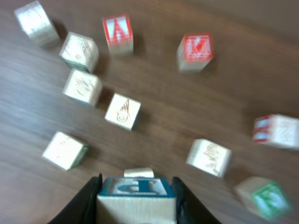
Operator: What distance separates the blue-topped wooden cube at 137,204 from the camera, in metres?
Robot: 0.071 m
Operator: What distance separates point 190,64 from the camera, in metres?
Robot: 0.250 m
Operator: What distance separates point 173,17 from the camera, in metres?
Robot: 0.278 m
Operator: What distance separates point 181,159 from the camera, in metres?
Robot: 0.247 m
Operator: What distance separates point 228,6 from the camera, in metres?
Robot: 0.283 m
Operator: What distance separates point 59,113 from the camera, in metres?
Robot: 0.245 m
